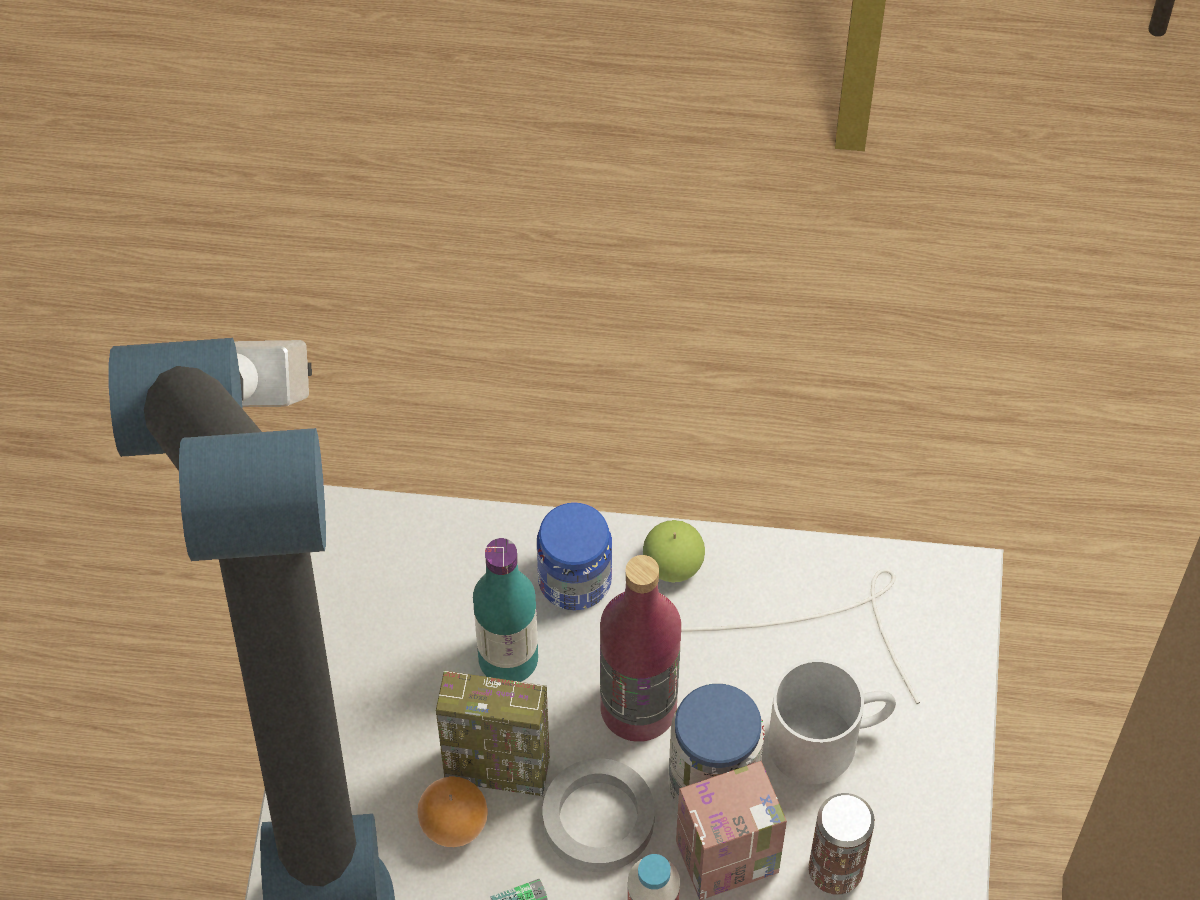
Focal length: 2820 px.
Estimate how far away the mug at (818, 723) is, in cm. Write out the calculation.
True size ~ 12.1 cm
Edge pixels: (789, 776), (849, 671)
Size in the image = sqrt((849 - 789)**2 + (776 - 671)**2) = 121 px
Distance = focal length * true size / size in the image = 2820 * 12.1 / 121 = 282.0 cm
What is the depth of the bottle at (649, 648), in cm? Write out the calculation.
True size ~ 7.4 cm
Edge pixels: (600, 648), (679, 648)
Size in the image = 679 - 600 = 79 px
Distance = focal length * true size / size in the image = 2820 * 7.4 / 79 = 264.2 cm
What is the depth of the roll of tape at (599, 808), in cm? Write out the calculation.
True size ~ 11.2 cm
Edge pixels: (599, 758), (599, 871)
Size in the image = 871 - 758 = 113 px
Distance = focal length * true size / size in the image = 2820 * 11.2 / 113 = 279.5 cm
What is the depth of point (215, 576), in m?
3.883
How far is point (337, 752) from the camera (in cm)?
242.3
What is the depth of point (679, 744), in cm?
262.6
